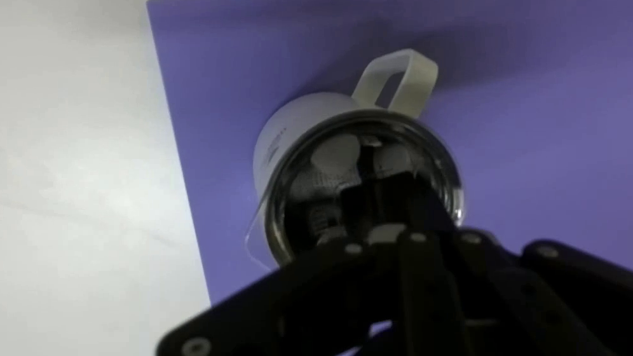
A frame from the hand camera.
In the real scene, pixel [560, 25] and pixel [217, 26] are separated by 212 mm, point to point.
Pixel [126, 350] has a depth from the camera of 298 mm.
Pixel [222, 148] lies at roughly 273 mm from the camera.
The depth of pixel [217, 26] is 256 mm.
